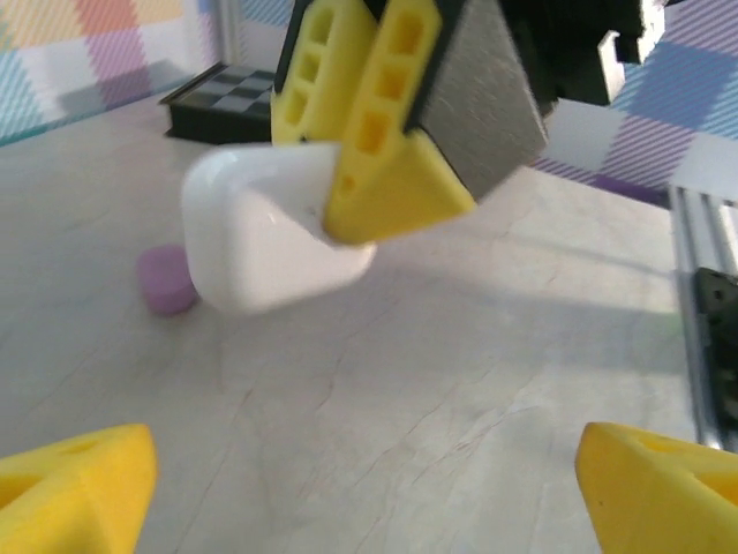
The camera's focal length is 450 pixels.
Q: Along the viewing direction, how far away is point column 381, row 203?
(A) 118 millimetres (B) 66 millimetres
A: A
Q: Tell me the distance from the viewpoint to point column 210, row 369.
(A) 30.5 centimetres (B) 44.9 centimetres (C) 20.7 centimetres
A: A
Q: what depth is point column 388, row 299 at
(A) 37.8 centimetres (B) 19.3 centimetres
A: A
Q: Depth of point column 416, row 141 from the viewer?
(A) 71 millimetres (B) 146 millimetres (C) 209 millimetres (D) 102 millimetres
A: D
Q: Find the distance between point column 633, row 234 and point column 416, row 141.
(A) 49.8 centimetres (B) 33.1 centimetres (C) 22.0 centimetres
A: A
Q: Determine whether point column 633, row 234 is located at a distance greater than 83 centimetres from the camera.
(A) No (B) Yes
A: A
